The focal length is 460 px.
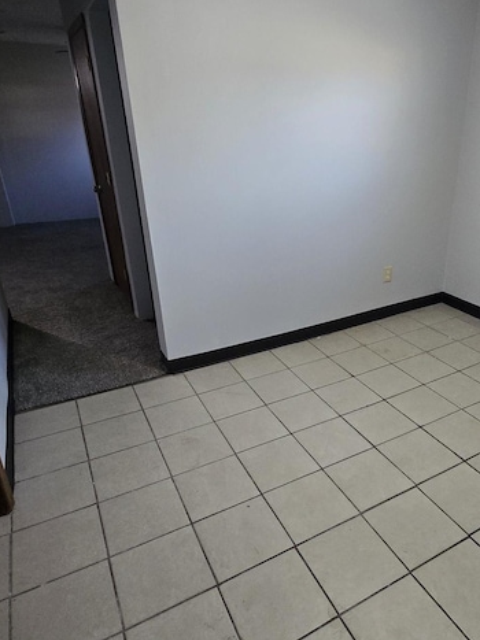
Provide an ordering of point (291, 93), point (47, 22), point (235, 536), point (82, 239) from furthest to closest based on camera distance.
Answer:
point (82, 239) → point (47, 22) → point (291, 93) → point (235, 536)

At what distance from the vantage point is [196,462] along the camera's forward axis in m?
2.28

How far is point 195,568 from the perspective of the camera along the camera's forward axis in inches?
68.4

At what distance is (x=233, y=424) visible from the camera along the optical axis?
2525mm

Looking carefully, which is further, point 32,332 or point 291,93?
point 32,332

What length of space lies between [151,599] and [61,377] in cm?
181

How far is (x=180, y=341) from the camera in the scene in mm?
3039

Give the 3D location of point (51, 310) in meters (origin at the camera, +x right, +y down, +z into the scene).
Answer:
(-1.57, -0.07, 4.31)

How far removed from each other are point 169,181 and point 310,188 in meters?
0.94

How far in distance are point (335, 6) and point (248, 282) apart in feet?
5.74

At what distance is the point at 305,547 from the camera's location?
1753 mm

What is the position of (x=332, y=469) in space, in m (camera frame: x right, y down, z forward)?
(0.46, 0.72, 2.12)

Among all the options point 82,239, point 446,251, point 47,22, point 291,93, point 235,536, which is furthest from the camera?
point 82,239

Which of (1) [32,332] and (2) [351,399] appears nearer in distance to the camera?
(2) [351,399]

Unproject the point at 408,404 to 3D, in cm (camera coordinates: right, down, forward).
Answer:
(100, 50, 254)

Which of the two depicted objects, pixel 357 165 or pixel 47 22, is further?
pixel 47 22

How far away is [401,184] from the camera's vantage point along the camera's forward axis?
3.33 metres

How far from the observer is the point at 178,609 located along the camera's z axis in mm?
1602

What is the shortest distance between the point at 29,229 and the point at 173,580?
6.88m

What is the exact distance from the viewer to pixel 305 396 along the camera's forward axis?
271 cm

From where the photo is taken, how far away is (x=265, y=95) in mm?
2722

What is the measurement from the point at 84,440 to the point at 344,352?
173 cm

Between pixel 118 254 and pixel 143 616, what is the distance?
10.7ft
